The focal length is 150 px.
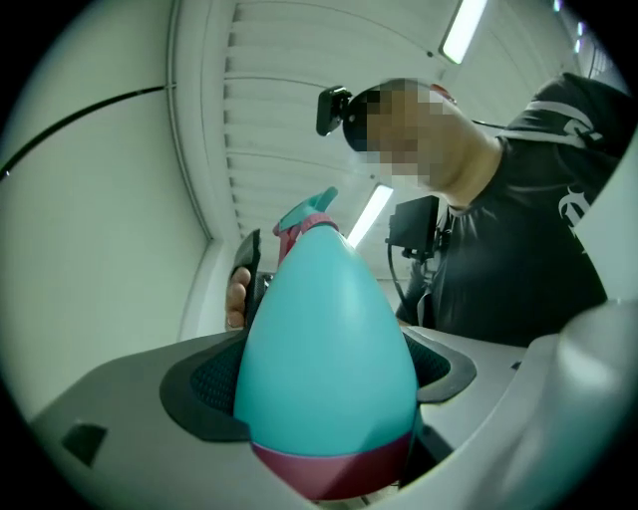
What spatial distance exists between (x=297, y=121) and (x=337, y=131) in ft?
1.314

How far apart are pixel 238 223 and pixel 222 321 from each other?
4.544 ft

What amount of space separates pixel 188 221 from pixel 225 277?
0.903 metres

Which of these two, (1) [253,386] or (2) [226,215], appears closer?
(1) [253,386]

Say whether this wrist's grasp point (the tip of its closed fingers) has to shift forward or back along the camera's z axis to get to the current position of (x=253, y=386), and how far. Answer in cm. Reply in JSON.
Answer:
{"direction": "back", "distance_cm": 5.1}

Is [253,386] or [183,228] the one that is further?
[183,228]

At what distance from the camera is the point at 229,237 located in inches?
73.16

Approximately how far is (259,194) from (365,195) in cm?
133.6

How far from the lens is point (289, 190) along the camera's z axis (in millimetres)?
1719

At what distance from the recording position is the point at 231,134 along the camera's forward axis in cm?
111.9

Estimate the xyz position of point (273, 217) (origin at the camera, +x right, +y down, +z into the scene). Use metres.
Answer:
(-0.697, -0.523, 2.004)

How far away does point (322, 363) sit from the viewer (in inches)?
2.31

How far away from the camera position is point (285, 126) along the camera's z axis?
115.2cm

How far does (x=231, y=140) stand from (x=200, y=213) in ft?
2.824

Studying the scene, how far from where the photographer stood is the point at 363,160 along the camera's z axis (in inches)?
58.76

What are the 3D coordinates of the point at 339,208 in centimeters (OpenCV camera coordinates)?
(21.2, -63.0, 198.0)

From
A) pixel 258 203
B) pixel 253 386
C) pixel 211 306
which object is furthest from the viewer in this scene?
pixel 258 203

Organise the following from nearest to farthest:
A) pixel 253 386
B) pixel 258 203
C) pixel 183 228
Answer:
pixel 253 386 < pixel 183 228 < pixel 258 203

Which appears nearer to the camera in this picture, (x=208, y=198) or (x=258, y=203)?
(x=208, y=198)

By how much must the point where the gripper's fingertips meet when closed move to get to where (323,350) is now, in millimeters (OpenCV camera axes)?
(-8, -10, -48)

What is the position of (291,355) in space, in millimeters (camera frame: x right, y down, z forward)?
(-15, 46, 61)

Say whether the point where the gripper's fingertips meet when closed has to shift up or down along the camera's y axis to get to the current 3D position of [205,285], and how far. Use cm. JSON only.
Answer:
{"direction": "down", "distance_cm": 31.2}

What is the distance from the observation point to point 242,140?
119.2 cm

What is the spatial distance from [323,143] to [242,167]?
2.995 feet

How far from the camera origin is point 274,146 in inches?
51.12

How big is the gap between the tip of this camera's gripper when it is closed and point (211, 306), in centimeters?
194.4

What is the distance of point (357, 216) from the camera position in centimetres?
210.6
